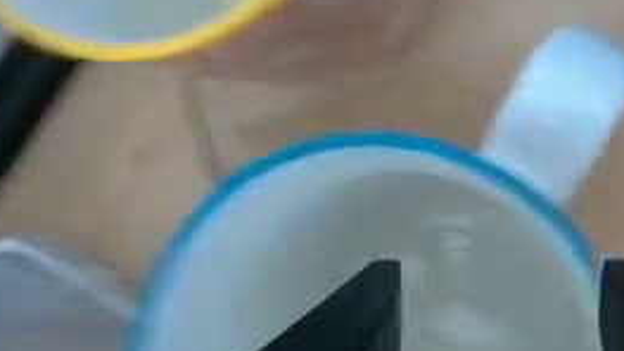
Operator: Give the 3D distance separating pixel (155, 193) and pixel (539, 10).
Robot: Approx. 0.156 metres.
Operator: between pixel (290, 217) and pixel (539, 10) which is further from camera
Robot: Pixel (539, 10).
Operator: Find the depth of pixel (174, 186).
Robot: Approx. 0.292 metres.
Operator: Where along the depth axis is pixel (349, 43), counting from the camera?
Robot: Approx. 0.180 metres.
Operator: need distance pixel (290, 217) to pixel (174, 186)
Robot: Approx. 0.155 metres.
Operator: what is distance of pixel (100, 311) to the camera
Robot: Approx. 0.276 metres.
